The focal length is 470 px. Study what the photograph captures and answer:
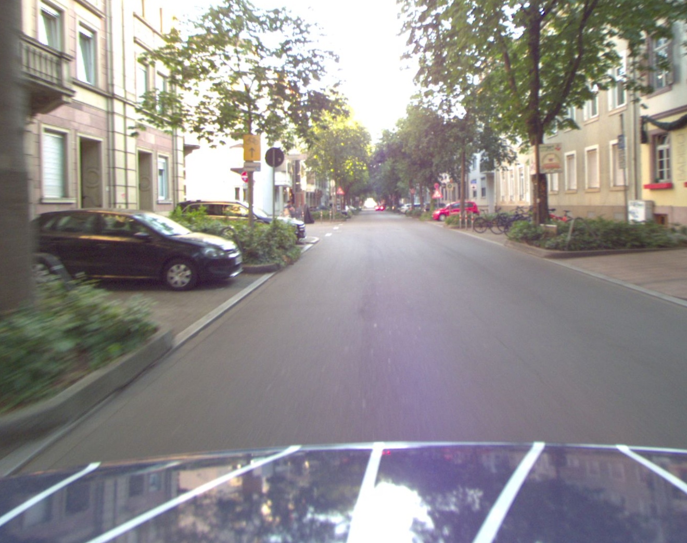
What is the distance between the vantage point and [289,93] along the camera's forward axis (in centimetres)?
1206

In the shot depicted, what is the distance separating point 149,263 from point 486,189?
39.1 m

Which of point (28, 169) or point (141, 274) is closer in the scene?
point (141, 274)

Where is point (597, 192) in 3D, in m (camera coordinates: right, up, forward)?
(12.38, 3.82, 21.77)

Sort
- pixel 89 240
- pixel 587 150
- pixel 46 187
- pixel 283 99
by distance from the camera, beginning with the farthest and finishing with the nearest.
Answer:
pixel 587 150
pixel 46 187
pixel 283 99
pixel 89 240

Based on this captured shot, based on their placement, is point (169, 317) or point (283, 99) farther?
point (283, 99)

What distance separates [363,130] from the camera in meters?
42.0

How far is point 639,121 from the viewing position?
17740mm

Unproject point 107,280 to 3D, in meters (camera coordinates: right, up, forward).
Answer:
(-4.01, -0.09, 8.59)

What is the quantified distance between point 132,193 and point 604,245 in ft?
51.3

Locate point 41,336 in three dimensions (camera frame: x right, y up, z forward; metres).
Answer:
(-2.68, -0.53, 4.60)

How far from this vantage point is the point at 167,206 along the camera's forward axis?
68.5 ft

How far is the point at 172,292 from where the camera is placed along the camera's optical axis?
28.4 ft

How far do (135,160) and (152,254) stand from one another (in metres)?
11.1

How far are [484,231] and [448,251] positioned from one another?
23.0 feet

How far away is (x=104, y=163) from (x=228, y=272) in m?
9.80

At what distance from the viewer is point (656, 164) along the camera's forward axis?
673 inches

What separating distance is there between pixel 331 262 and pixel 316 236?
33.0ft

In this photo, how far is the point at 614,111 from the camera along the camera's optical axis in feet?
64.1

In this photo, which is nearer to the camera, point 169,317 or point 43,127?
point 169,317

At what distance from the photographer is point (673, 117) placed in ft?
51.4

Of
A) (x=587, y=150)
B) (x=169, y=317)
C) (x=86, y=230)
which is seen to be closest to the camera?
(x=169, y=317)

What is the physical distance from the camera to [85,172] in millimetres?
16023
